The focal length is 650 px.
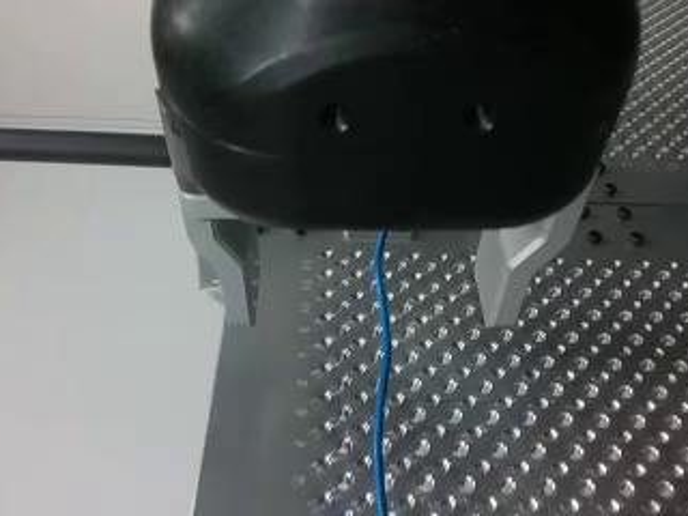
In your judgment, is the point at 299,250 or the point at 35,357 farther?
the point at 299,250

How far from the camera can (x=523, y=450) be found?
34.2 centimetres

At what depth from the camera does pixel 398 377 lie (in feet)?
1.223

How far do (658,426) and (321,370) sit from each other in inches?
7.34

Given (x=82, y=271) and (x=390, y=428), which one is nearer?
(x=390, y=428)

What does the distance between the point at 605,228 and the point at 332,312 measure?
0.728 feet

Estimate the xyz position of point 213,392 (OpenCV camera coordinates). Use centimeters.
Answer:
(-7.2, 7.4, 35.8)

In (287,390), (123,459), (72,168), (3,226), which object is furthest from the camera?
(72,168)

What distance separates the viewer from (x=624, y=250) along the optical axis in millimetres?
471

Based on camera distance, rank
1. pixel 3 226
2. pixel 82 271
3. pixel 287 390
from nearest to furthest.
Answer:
pixel 287 390, pixel 82 271, pixel 3 226

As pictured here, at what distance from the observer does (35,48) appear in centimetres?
159.2

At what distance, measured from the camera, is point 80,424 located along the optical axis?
0.349 metres

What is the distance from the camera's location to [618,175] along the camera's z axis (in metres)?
0.545

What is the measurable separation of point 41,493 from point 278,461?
0.118 meters

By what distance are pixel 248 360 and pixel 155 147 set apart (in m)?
0.291

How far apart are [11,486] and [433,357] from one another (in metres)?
0.235

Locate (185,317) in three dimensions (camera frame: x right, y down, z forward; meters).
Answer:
(-0.101, 0.038, 0.415)

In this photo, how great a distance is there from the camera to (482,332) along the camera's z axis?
40.4 centimetres

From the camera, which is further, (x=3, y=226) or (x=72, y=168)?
(x=72, y=168)

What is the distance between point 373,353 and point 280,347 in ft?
0.181

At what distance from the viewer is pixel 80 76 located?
1648 mm

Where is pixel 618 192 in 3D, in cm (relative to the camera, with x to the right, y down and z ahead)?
(21.6, -5.1, 52.5)

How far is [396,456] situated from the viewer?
13.14 inches
